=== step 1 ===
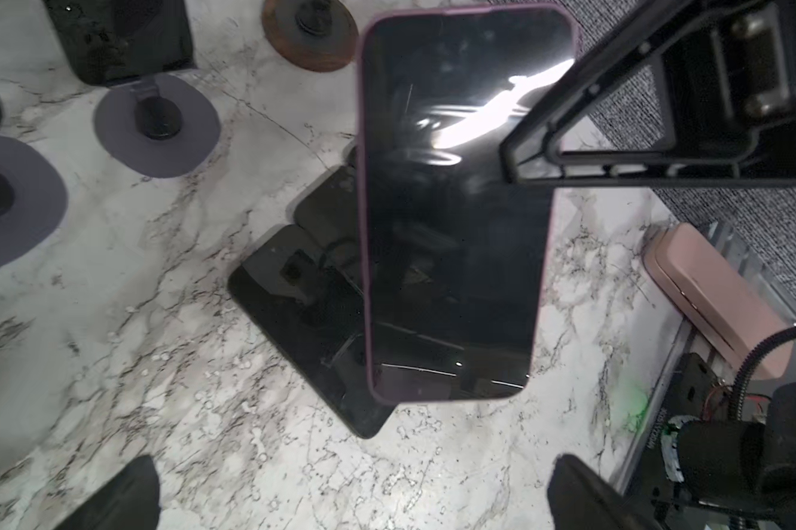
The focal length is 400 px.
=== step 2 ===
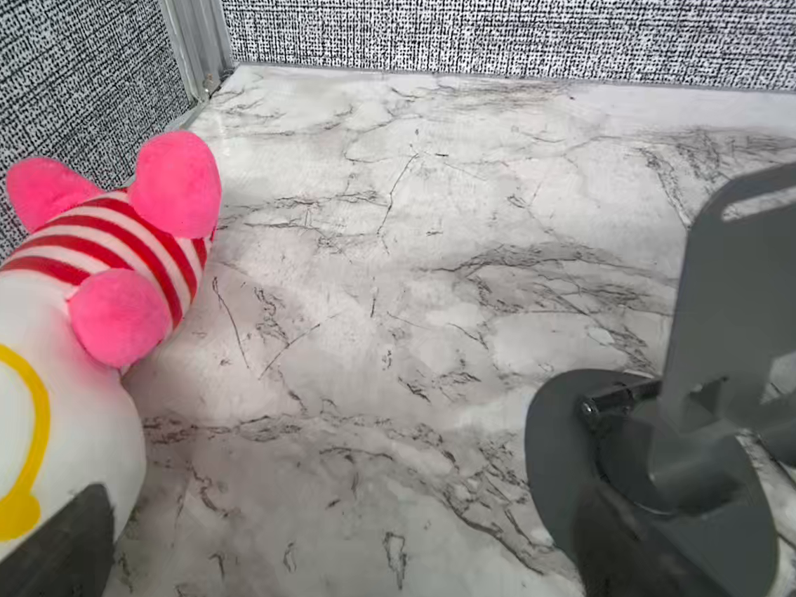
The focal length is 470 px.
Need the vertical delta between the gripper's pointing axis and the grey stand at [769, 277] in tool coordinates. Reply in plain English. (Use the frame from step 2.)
Approximately 3.1 cm up.
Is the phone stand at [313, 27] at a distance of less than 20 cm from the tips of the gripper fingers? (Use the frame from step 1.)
no
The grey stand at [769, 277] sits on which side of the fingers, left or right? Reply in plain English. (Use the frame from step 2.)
I'd say right.
